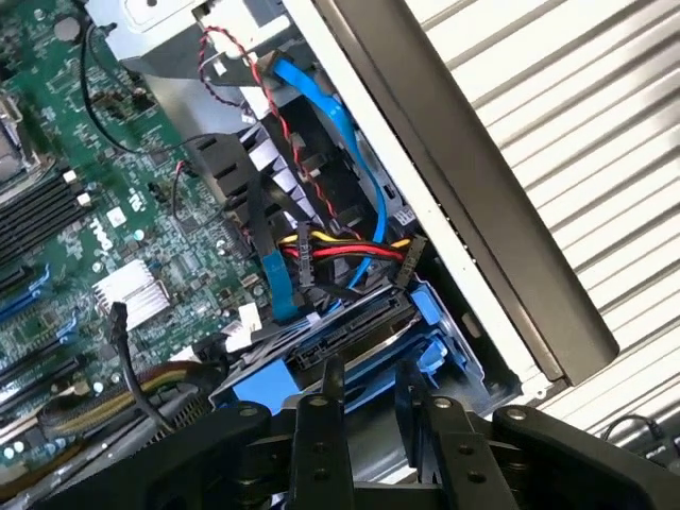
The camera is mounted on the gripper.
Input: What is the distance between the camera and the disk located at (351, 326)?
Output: Approximately 19.8 cm.
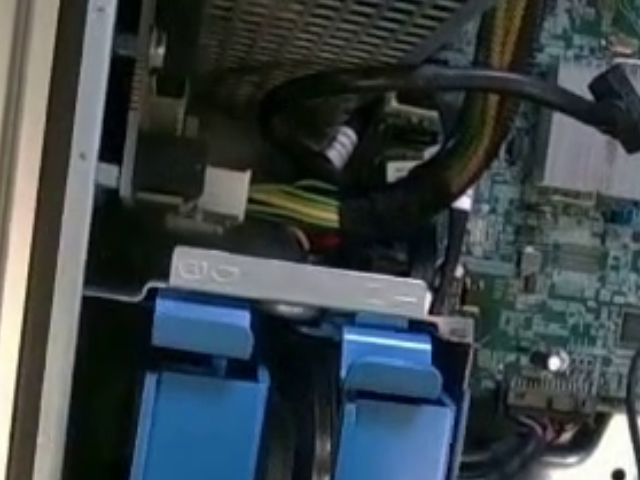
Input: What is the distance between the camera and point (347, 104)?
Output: Approximately 28.8 cm.
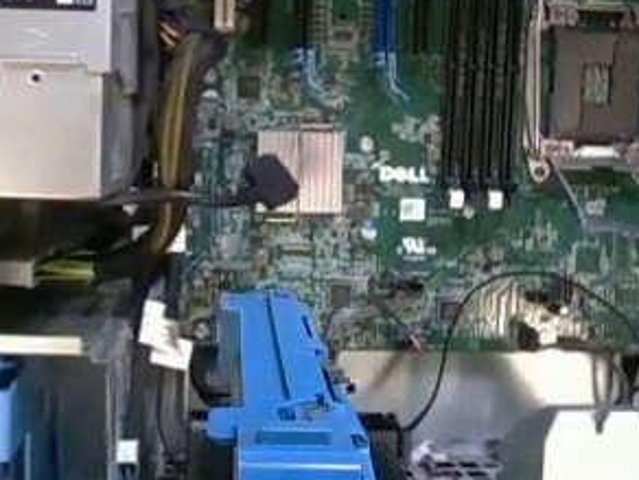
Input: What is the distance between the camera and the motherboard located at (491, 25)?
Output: Approximately 45.9 cm.
